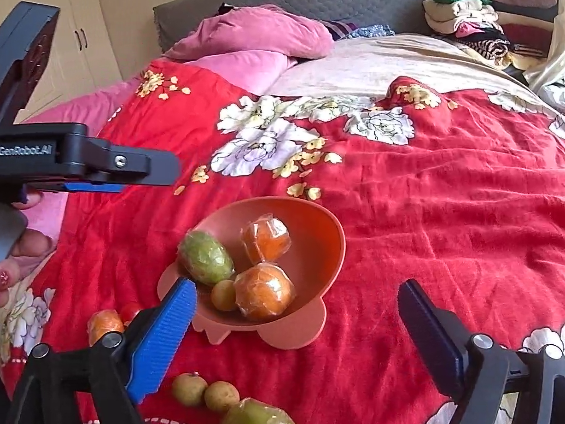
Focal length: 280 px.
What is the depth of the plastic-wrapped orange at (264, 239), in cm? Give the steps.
Real size ≈ 3.8 cm
Edge pixels: (245, 247), (287, 230)
Apparent size = √((287 - 245)² + (247 - 230)²) = 45 px
Distance from the camera = focal length · real size / apparent size = 280 · 3.8 / 45 = 23.6 cm
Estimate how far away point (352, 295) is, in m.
0.191
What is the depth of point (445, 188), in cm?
25.7
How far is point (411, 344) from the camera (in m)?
0.149
